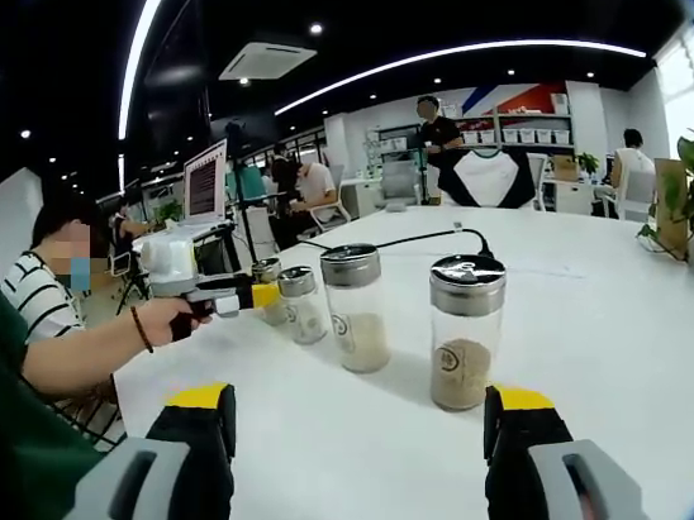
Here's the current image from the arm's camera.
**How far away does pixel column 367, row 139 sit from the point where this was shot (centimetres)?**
~551.9 centimetres.

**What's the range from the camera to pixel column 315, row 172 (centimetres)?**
~217.5 centimetres.

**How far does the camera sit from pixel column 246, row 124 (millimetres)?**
~1750 millimetres.

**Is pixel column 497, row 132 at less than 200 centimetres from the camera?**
Nope.

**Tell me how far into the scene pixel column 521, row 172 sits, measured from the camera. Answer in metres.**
~0.989 metres.

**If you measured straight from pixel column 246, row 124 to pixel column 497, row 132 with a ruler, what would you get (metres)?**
~4.070 metres.

